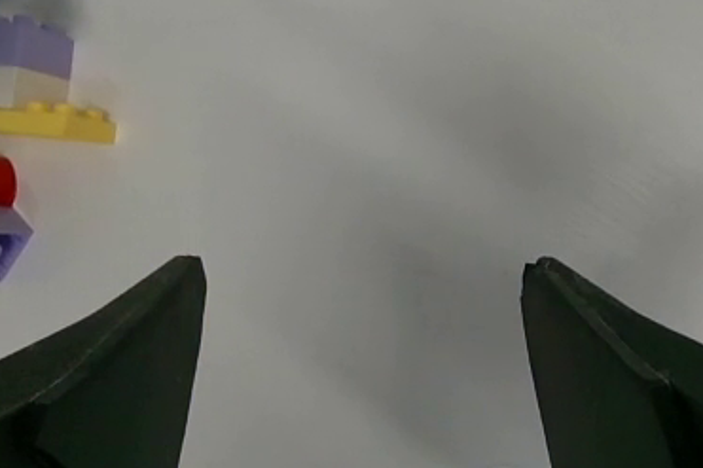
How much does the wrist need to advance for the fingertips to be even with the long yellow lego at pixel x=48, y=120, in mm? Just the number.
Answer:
143
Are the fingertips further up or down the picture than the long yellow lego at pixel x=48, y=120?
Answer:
down
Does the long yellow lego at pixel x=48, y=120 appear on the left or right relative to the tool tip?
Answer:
left
